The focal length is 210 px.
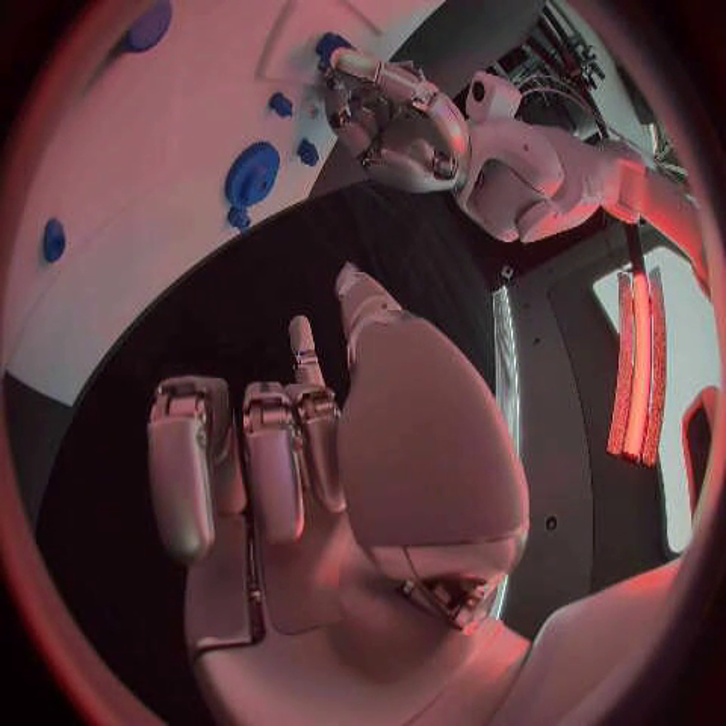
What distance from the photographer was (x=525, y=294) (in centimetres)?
180.7

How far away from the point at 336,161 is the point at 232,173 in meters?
0.216

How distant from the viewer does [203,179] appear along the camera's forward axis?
0.111 m

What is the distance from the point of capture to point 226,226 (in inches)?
7.24

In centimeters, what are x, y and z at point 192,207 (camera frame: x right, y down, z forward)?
(-14.4, -10.8, 12.2)

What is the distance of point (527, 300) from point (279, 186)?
2.538 meters

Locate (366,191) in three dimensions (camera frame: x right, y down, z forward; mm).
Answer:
(52, -806, 1035)

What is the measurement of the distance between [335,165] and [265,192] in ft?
0.607

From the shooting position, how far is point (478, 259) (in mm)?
2126

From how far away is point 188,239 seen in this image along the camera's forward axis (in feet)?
0.470

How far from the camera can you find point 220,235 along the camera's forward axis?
185 millimetres

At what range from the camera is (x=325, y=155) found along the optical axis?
9.44 inches

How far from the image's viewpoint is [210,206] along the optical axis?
0.142 metres

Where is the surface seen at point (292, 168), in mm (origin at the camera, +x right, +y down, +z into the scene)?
(-84, -199, 208)

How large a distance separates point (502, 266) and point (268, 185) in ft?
9.087

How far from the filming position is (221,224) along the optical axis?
6.90 inches
